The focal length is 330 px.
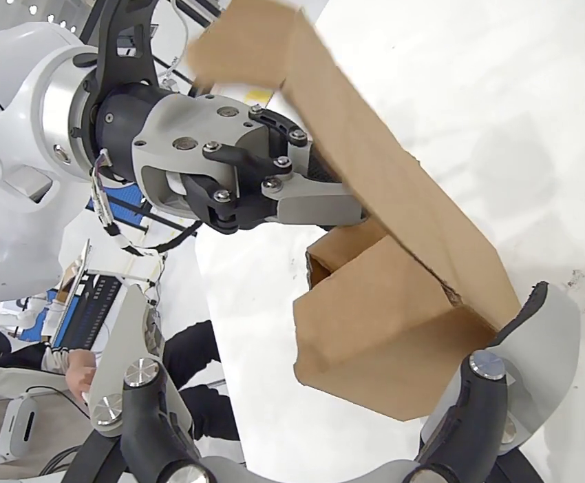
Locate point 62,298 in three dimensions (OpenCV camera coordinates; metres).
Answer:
(-1.410, 0.343, 2.119)

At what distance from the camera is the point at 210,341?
1085 mm

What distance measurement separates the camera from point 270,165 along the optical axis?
0.159 meters

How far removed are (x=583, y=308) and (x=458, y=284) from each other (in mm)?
88

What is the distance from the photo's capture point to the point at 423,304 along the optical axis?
0.107m

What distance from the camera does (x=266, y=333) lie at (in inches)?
14.09

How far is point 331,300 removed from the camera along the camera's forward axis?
0.450 ft

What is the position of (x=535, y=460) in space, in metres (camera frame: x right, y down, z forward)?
(0.109, 0.099, 0.129)

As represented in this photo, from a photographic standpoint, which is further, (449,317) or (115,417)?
(449,317)

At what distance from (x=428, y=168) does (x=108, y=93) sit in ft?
0.699

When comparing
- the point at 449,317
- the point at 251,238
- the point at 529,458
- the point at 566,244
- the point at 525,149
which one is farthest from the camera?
the point at 251,238

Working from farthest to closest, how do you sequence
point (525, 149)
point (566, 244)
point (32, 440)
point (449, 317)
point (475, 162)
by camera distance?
point (32, 440), point (475, 162), point (525, 149), point (566, 244), point (449, 317)

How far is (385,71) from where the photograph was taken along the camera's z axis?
1.163 feet

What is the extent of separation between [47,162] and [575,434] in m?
0.302

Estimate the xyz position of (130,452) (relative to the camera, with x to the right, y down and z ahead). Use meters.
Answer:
(-0.032, 0.041, 0.065)

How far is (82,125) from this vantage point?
18.1cm

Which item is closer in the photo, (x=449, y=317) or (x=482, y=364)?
(x=482, y=364)

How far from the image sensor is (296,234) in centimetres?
38.1

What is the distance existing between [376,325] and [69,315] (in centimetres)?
246.0

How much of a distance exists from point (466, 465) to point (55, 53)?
0.246m

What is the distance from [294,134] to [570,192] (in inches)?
6.07

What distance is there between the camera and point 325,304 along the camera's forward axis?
0.139 meters

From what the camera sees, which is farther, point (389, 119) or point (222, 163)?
point (389, 119)
